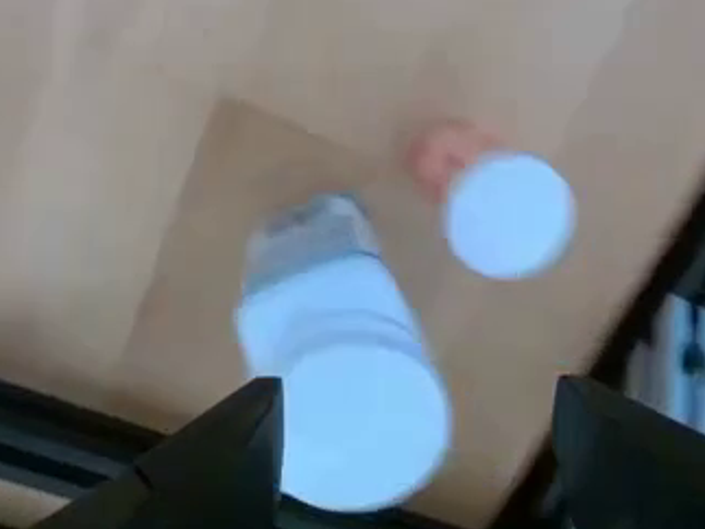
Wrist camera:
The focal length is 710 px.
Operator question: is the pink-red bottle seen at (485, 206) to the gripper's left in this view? no
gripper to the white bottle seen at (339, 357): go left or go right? Left, that's it.
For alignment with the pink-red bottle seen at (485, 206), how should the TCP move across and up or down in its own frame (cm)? The gripper should go 1.8cm right and 2.1cm up.
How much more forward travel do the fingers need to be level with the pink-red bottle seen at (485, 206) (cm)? About 4.6cm, forward only.
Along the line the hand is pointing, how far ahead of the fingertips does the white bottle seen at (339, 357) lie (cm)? Roughly 2.3cm ahead of the tips.
